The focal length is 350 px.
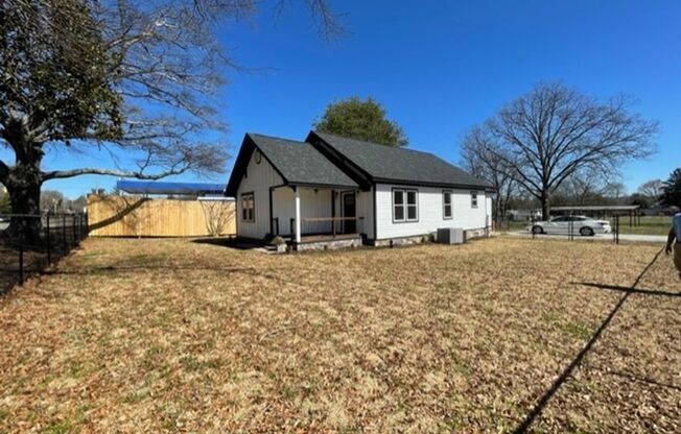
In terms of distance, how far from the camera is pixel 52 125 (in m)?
9.60

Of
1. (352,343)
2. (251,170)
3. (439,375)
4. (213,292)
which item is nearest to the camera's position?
(439,375)

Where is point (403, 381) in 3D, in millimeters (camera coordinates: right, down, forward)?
(585, 1522, 3283)

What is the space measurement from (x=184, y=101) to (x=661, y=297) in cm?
1148

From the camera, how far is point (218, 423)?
8.68 feet

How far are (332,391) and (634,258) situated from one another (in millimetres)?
12195

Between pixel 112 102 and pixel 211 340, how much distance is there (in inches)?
269

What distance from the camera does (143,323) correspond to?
15.6 ft

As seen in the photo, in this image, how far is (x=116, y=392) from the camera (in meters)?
3.05

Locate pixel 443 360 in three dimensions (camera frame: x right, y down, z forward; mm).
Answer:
(1077, 1504, 3715)

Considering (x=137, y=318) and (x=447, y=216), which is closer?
(x=137, y=318)

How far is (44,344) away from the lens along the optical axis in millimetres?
4020

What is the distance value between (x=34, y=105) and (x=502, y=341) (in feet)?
29.3

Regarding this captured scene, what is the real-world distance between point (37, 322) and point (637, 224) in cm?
3989

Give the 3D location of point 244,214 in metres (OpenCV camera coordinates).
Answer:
(-4.34, -0.12, 16.12)

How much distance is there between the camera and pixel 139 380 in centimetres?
326

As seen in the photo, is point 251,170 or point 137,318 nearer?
point 137,318

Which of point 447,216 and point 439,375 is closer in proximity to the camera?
point 439,375

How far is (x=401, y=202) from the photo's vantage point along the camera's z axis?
1548 cm

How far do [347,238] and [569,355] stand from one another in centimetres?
1034

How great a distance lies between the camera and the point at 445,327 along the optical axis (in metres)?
4.70

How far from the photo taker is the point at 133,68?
725 cm

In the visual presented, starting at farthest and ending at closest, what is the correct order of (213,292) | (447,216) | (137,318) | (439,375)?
(447,216) > (213,292) > (137,318) > (439,375)
